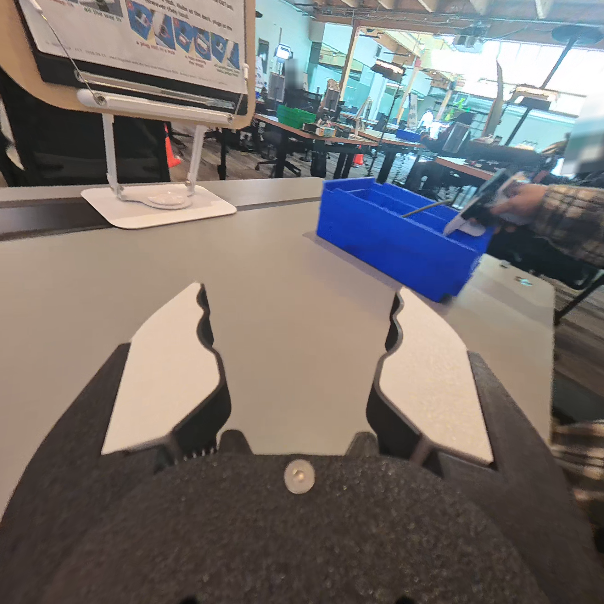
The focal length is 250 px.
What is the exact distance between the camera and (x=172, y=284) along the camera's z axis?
315 mm

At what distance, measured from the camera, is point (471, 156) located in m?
0.462

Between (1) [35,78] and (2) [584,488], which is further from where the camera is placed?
(1) [35,78]

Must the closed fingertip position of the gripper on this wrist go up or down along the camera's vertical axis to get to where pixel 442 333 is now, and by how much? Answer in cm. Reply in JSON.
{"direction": "down", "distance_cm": 2.1}

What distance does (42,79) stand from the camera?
0.899ft

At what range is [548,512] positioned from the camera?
0.160 feet

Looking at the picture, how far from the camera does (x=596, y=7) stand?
13.291 feet

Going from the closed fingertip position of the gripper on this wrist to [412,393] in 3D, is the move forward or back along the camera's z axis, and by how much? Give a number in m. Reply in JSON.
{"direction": "back", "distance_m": 0.073}

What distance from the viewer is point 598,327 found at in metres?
2.152

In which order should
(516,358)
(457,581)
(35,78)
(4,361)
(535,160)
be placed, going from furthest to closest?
(535,160)
(516,358)
(35,78)
(4,361)
(457,581)

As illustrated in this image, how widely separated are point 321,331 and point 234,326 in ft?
0.340

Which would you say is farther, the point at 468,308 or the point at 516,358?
the point at 468,308

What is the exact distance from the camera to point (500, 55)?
4.870 meters

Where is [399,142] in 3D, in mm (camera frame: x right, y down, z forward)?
(1216, -1990, 3165)

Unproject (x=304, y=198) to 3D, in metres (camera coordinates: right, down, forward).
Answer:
(0.007, -0.287, 0.699)

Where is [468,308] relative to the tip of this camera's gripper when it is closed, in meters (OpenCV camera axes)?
(0.285, 0.021, 0.289)

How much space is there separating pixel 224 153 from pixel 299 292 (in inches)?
48.02

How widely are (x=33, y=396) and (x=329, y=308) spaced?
0.292 m

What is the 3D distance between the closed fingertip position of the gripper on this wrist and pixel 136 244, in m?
0.328

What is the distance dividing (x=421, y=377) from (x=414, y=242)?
1.231 ft

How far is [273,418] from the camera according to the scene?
0.705 feet

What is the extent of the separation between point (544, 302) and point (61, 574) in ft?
2.350

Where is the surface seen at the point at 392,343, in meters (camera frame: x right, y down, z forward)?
(0.036, 0.016, 0.101)

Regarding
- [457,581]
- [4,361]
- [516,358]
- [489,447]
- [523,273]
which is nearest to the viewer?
[457,581]

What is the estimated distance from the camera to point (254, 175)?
335.4cm

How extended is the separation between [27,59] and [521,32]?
25.347ft

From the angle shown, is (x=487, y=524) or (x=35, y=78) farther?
(x=35, y=78)
